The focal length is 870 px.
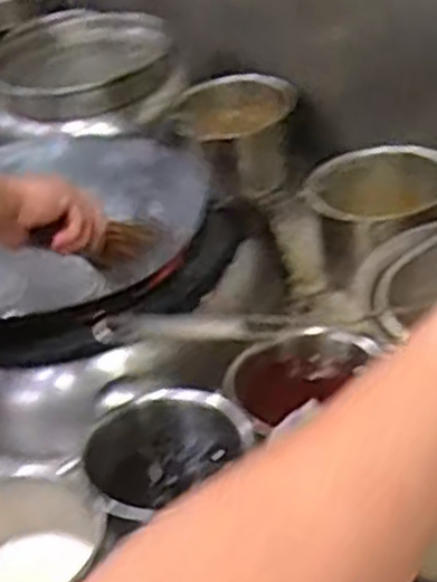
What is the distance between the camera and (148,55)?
5.145 feet

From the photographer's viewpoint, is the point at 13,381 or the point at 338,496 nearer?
the point at 338,496

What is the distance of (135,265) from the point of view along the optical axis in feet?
3.787

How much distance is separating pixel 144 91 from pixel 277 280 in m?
0.487

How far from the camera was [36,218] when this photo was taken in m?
0.932

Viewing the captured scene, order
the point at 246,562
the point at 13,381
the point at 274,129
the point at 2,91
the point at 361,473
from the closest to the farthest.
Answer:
the point at 246,562
the point at 361,473
the point at 13,381
the point at 274,129
the point at 2,91

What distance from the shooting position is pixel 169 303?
103.4cm

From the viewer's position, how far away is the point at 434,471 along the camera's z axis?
0.306 m

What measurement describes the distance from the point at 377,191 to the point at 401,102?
359 mm

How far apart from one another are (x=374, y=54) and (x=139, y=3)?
0.433m

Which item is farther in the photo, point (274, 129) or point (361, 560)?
point (274, 129)

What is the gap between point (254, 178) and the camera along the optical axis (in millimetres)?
1444

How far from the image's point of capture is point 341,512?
0.933ft

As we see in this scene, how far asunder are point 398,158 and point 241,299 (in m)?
0.323

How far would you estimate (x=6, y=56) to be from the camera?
63.29 inches

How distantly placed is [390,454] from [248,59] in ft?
4.450

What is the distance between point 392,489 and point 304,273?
0.978 m

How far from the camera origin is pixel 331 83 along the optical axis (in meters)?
1.576

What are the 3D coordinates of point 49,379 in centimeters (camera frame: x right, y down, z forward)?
(-21.6, 11.3, 110.2)

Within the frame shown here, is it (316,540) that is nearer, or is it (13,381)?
(316,540)

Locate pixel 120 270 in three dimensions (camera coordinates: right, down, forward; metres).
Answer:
(-0.128, -0.025, 1.143)

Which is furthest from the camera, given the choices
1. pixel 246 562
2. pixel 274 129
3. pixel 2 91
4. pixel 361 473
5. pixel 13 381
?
pixel 2 91

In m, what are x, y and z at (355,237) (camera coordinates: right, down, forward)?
(0.181, -0.069, 1.172)
